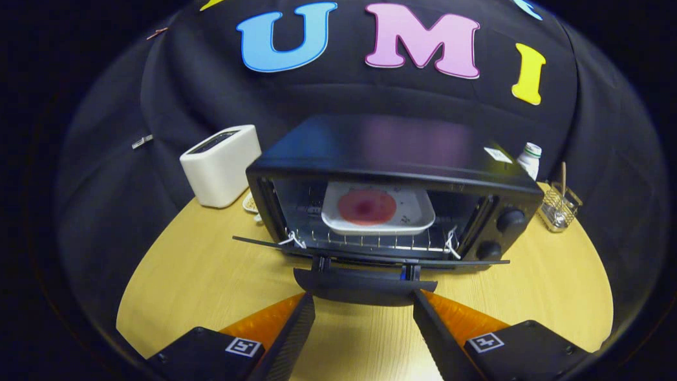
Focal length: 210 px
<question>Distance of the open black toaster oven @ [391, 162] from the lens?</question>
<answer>193 mm</answer>
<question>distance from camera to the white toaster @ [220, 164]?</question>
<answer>412 mm</answer>
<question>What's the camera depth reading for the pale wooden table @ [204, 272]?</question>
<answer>304 mm</answer>
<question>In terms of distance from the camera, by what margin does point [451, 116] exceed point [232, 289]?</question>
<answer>300 mm</answer>
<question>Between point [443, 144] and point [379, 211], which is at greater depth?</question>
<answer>point [379, 211]</answer>
